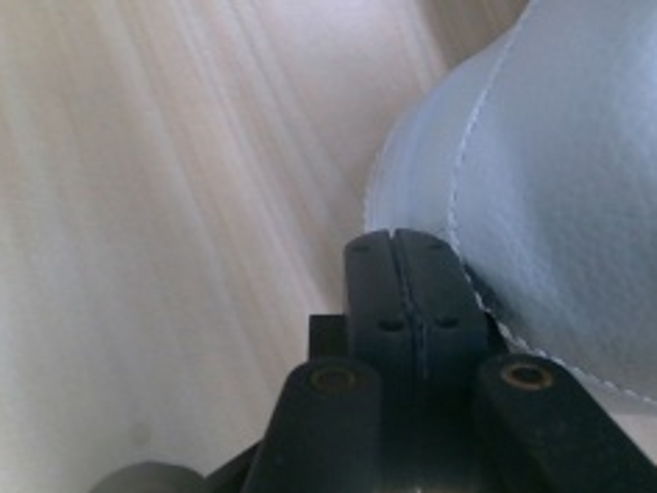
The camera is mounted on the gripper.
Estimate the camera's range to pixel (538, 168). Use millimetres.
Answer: Approximately 73 millimeters.
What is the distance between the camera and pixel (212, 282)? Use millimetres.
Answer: Maybe 177 millimeters.
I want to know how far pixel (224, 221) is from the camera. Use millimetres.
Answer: 179 millimeters.
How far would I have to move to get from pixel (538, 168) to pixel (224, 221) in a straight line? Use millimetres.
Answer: Around 120 millimeters.
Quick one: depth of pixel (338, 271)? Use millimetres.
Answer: Pixel (338, 271) sits about 179 millimeters away.
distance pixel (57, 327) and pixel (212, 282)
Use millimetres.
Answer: The distance is about 46 millimeters.
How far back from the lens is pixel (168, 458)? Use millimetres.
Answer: Maybe 174 millimeters.
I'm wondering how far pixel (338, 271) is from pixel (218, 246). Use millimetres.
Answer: Approximately 36 millimeters.
